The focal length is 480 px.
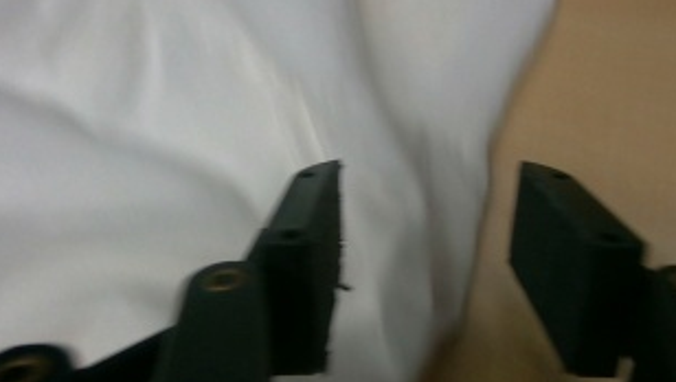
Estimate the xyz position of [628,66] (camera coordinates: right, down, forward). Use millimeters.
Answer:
(99, -42, 152)

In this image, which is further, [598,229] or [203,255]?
[203,255]

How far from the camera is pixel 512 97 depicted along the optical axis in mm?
161

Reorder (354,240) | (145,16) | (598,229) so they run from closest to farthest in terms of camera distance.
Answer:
1. (598,229)
2. (354,240)
3. (145,16)

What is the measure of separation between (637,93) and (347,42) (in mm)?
103

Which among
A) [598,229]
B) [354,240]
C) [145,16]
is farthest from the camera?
[145,16]

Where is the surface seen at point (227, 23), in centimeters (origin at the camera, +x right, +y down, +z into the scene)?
(-4.5, -6.9, 19.9)

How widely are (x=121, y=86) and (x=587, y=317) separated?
19.1 centimetres

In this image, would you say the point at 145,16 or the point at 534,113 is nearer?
the point at 534,113

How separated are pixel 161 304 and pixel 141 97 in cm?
8.7

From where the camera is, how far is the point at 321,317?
0.264ft

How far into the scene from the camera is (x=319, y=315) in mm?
80

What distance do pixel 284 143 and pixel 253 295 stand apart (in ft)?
0.340

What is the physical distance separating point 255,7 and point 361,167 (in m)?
0.094

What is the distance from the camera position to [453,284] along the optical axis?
14.3 centimetres

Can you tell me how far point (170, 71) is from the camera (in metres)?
0.198

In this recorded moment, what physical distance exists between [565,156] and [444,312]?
6.2 cm

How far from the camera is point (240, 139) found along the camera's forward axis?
6.81 inches

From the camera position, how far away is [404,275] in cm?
13.8

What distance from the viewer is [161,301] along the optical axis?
0.493 feet

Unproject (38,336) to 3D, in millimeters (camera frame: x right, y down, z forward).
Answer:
(-93, 45, 158)

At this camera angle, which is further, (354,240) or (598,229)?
(354,240)

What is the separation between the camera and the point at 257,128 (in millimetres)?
172
